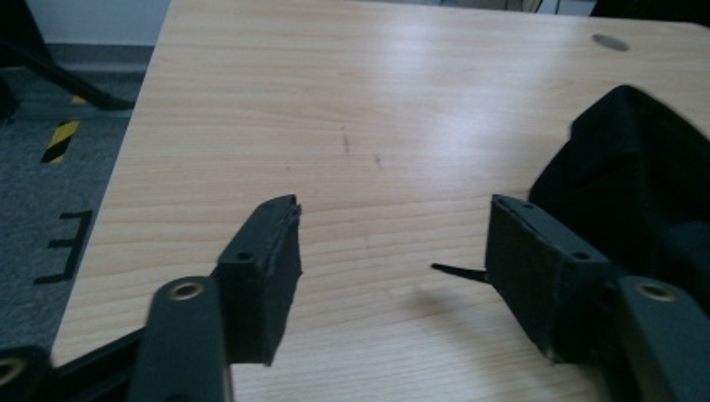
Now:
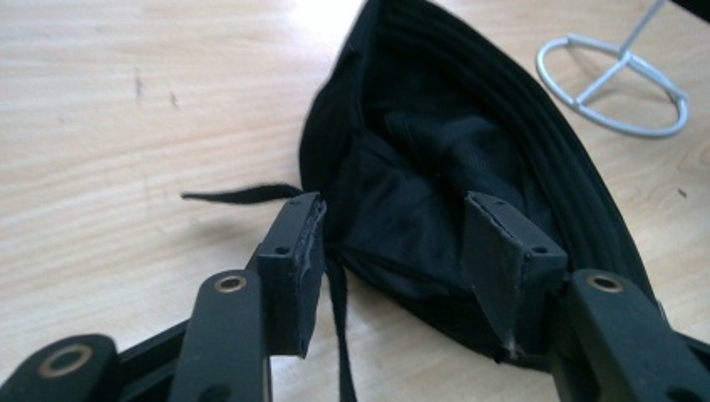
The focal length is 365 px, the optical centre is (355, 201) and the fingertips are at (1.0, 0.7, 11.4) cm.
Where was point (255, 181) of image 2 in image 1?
[464, 253]
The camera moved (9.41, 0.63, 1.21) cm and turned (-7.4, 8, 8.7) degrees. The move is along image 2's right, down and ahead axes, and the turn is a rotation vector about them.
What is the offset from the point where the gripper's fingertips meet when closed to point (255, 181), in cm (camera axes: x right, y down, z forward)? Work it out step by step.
Same point in image 1: (464, 253)
Lens distortion: small
Without the rotation = (464, 253) rotated by (7.4, -8, -8.7) degrees = (413, 192)
Parallax in x = 413 - 255 = 158 px
Pixels from centre = 413 - 355 = 58 px
Depth = (focal length × move right - pixels from centre × move ahead) / parallax = (365 × 9.41 - 58 × 1.21) / 158 = (3434.65 - 70.18) / 158 = 3364.47 / 158 = 21.3 cm
Right of the camera = (x - centre x) × depth / focal length = (255 - 355) × 21.3 / 365 = -5.8 cm
Down from the camera = (y - centre y) × depth / focal length = (181 - 201) × 21.3 / 365 = -1.2 cm
Offset = (right, down, depth) - fingertips = (-5.8, -1.2, 21.3) - (1.0, 0.7, 11.4) = (-6.8, -1.9, 9.9) cm
Between the fingers? no
